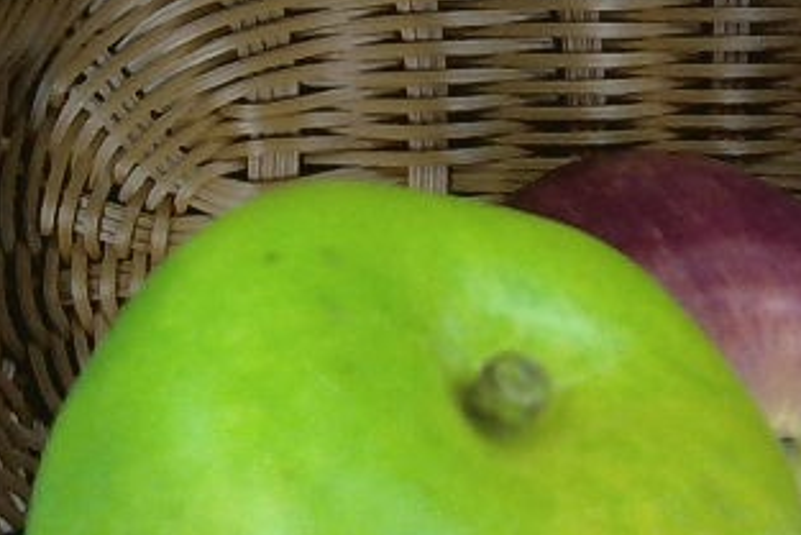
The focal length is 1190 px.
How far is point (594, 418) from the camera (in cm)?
11.0
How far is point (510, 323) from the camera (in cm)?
11.7
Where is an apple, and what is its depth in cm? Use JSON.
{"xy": [403, 464], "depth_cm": 10.2}
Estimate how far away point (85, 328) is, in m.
0.25
